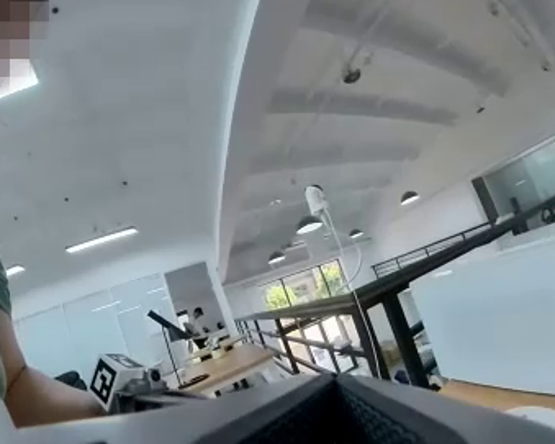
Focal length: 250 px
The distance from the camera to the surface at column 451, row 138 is 18 feet.
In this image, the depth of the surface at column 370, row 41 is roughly 9 feet.
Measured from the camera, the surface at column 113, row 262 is 16 feet away.
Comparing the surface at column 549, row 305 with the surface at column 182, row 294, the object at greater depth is the surface at column 182, row 294.
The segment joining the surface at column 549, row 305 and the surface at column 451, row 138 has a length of 23 feet.
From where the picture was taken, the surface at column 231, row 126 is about 5 feet away.
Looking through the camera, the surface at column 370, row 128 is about 16 feet away.
